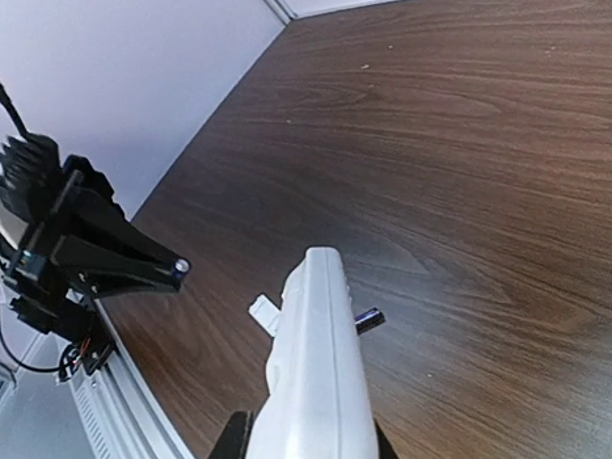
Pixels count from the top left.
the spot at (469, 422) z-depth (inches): 10.9
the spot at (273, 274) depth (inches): 19.1
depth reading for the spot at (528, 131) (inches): 14.9
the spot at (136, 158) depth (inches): 33.1
